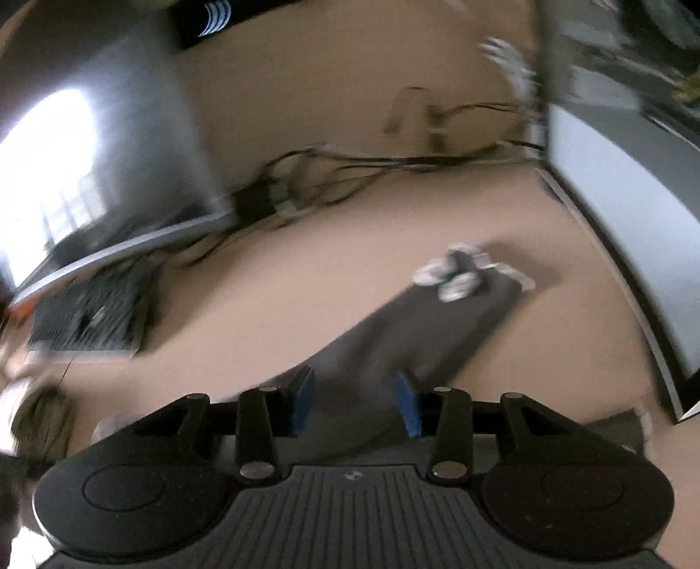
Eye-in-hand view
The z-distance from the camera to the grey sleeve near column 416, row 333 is 27.2 cm.
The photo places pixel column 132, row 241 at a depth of 34.0 cm.
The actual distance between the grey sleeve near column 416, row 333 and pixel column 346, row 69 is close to 35.8 cm.
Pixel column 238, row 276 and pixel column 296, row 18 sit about 36.4 cm from each other.
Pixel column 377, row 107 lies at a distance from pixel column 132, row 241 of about 37.3 cm.
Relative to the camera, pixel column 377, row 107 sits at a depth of 40.8 cm.
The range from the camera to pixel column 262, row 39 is 33.9 cm.
